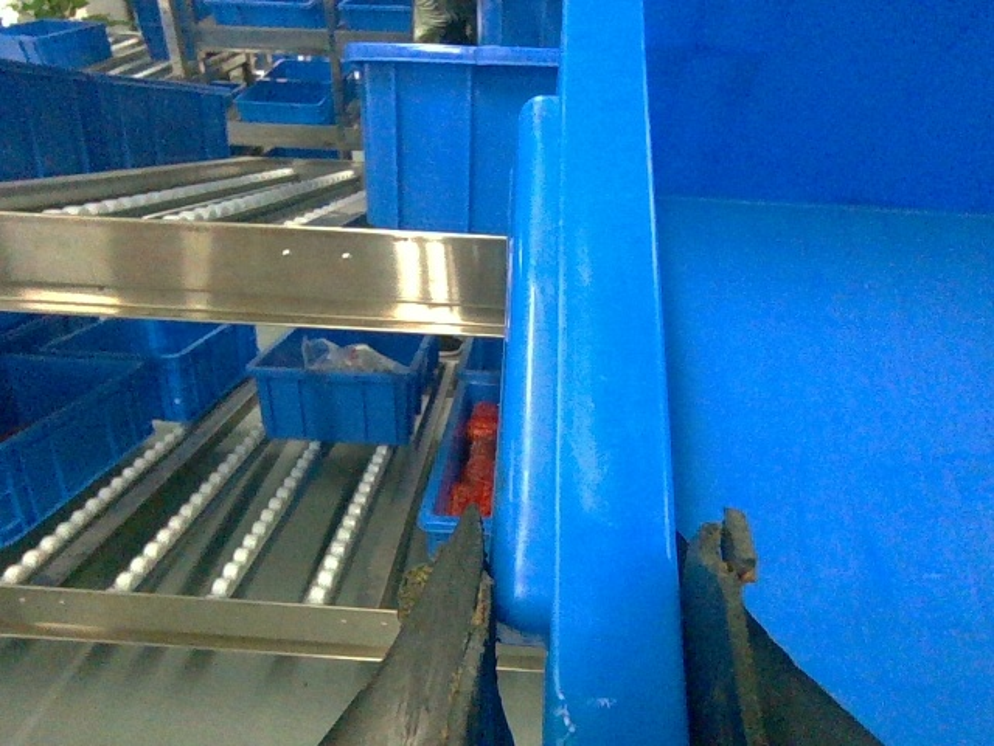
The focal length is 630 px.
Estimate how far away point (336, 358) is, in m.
1.618
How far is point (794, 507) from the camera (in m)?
0.243
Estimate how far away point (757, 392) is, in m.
0.266
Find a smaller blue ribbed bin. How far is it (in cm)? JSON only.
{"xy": [437, 524], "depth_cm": 90.3}
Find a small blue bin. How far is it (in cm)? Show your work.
Pixel: (308, 404)
Endpoints: (257, 381), (423, 391)
Apparent span = sqrt((423 - 257)^2 + (391 - 381)^2) = 166 px
Actual span: about 36.3 cm
Distance = focal length * actual span / apparent span = 630 * 36.3 / 166 = 137.8 cm
